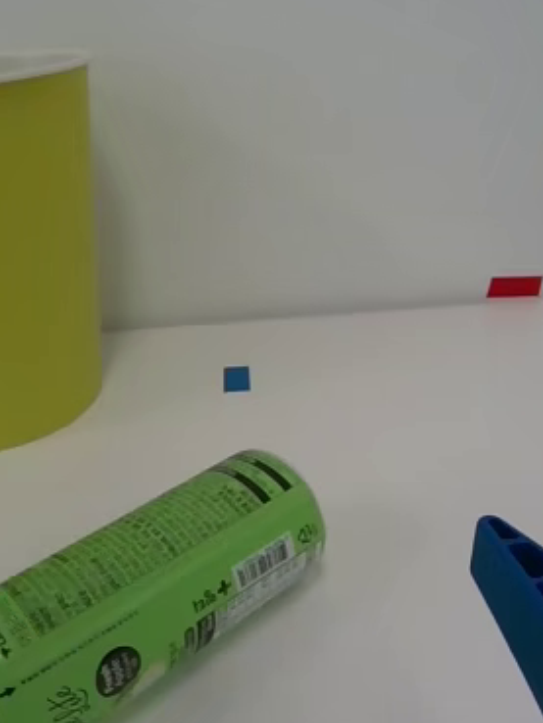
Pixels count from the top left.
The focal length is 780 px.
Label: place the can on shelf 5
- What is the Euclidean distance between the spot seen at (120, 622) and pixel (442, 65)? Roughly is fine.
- 19 inches
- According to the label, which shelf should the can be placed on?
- Shelf 5
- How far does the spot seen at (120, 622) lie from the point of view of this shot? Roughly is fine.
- 11 inches
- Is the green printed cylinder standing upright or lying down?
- Lying on its side
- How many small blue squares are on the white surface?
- There is one small blue square.
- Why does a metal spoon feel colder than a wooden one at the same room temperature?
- Metal conducts heat away from your hand faster than wood does.
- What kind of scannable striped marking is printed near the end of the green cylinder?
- Barcode
